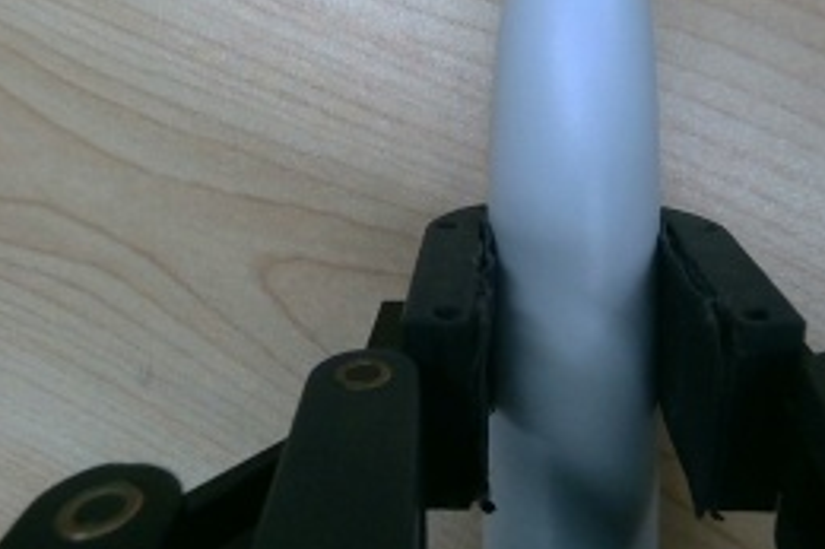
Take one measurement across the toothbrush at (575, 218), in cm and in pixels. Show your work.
True span: about 2.1 cm
Endpoints: (489, 218), (657, 219)
Span in the image = sqrt((657 - 489)^2 + (219 - 218)^2) = 168 px
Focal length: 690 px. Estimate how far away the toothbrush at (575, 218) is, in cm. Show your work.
Distance = focal length * true span / span in the image = 690 * 2.1 / 168 = 8.6 cm
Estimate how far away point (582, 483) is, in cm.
8.3
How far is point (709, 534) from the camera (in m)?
0.11
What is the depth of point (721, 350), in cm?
7.1
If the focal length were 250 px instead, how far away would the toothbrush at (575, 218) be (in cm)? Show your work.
Distance = focal length * true span / span in the image = 250 * 2.1 / 168 = 3.1 cm
